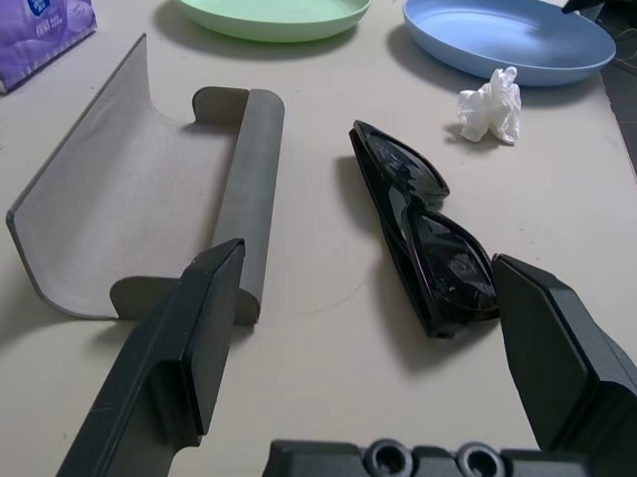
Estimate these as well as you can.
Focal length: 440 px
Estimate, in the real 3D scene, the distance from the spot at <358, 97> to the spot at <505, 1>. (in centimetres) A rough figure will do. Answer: Estimated: 27 centimetres.
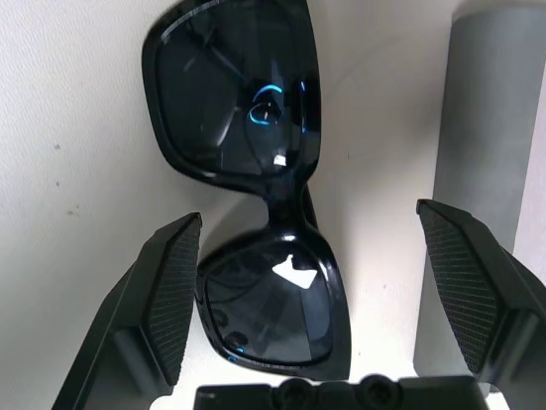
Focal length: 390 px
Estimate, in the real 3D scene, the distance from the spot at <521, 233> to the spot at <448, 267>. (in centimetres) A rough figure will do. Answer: Estimated: 10 centimetres.
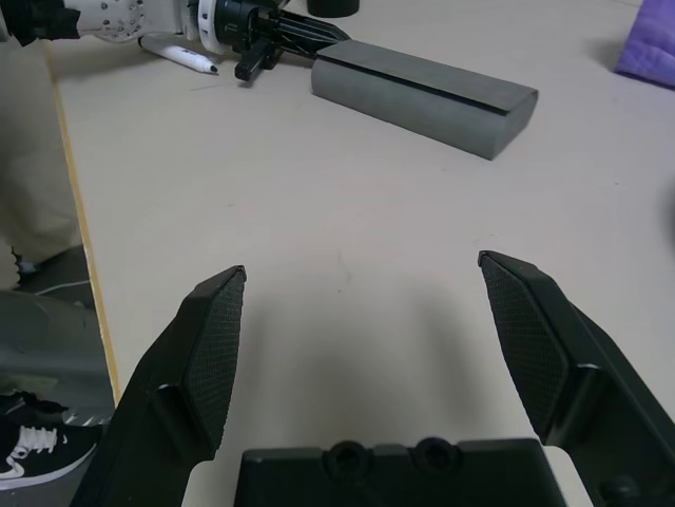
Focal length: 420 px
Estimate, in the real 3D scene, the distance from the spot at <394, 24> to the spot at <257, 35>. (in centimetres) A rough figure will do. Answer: Estimated: 17 centimetres.
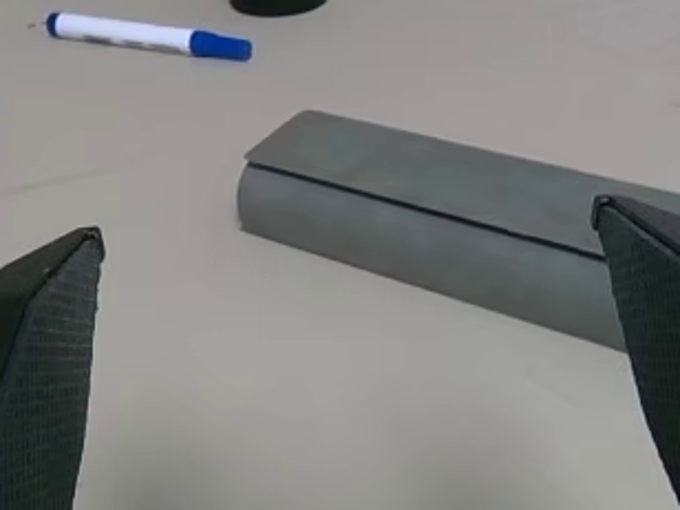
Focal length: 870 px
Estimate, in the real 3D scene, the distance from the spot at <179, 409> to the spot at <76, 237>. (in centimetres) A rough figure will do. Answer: Estimated: 14 centimetres.
